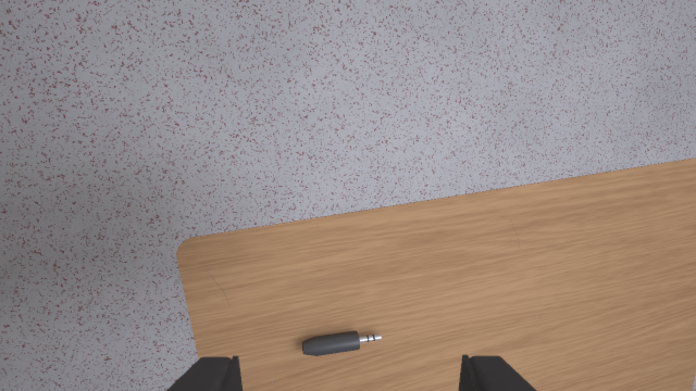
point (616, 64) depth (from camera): 0.229 metres
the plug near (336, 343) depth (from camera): 0.219 metres
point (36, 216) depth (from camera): 0.176 metres
